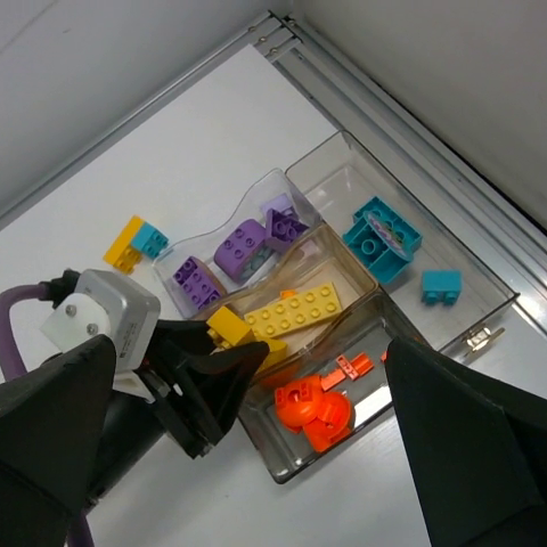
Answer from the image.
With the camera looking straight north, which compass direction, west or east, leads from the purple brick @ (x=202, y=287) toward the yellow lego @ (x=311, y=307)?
east

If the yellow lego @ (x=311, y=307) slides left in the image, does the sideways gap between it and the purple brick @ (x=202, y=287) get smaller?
yes

